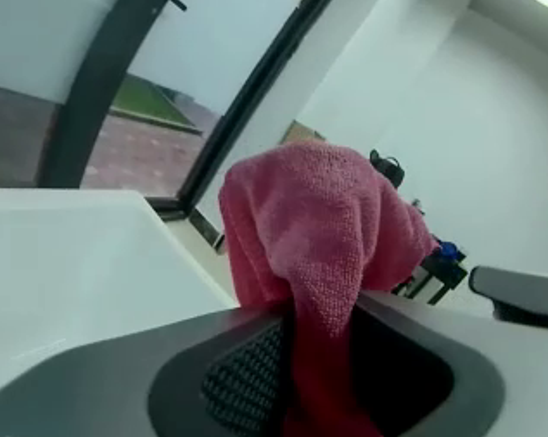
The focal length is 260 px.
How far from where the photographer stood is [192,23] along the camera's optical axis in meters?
0.90

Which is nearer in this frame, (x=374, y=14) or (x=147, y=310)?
(x=147, y=310)

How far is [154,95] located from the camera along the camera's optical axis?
3.443 ft

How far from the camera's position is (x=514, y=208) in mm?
1485

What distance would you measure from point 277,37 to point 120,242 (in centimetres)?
126.9

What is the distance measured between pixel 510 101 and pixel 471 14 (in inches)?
32.63

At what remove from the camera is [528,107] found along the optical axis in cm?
131.0

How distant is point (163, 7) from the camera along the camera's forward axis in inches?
30.11

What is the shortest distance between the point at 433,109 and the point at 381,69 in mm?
512

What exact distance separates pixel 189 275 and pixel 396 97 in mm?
1778

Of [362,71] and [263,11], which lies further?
[362,71]

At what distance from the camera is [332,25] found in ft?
3.99

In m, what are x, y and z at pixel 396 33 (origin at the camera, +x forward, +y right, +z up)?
(1.494, 0.888, 1.368)

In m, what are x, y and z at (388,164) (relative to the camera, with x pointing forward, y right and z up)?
(1.455, 0.688, 0.314)

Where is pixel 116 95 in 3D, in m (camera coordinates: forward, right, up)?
(0.924, -0.653, 0.466)

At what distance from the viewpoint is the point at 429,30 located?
4.666 ft

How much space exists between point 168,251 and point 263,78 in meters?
1.14

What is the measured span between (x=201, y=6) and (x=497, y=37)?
2.22 m

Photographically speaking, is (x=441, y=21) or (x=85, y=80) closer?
(x=85, y=80)

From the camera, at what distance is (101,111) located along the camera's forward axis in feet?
2.99

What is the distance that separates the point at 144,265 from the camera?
0.73 meters

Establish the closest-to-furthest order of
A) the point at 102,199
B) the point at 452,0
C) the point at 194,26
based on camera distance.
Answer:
the point at 102,199, the point at 194,26, the point at 452,0

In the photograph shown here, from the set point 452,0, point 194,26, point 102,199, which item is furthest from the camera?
point 452,0
